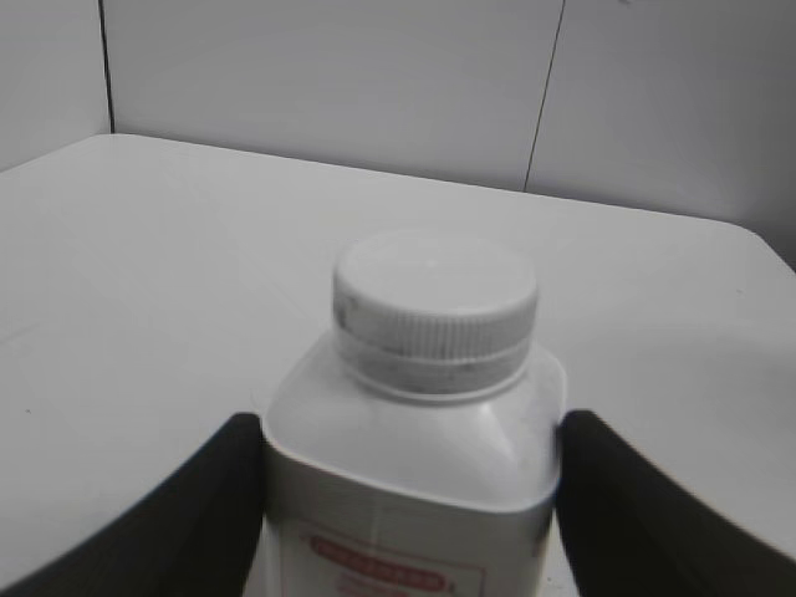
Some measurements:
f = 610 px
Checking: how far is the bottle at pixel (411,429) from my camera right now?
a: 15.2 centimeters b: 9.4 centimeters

b

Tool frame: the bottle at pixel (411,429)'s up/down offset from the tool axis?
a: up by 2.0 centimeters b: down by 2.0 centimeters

a

